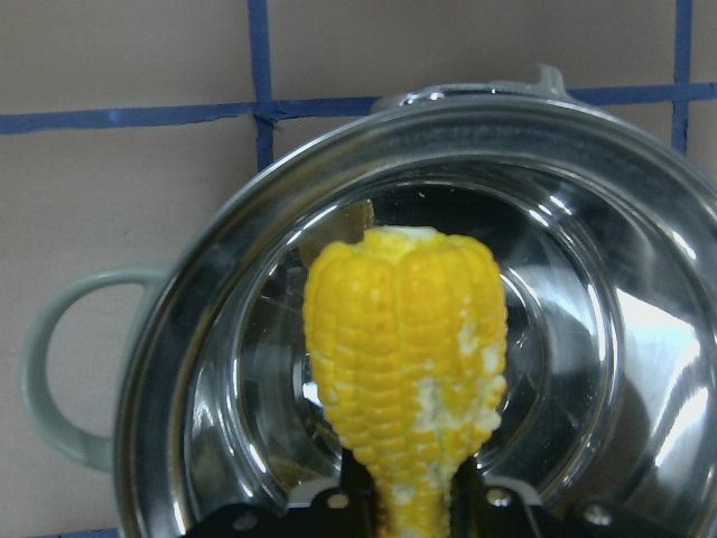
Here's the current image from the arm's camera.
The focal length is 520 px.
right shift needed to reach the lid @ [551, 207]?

Yep

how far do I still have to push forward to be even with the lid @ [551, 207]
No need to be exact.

9 cm

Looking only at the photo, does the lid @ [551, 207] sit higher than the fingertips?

Yep

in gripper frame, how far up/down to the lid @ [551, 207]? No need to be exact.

Up by 8 cm

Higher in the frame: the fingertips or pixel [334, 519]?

The fingertips

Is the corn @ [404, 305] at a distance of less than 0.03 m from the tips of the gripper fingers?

Nope

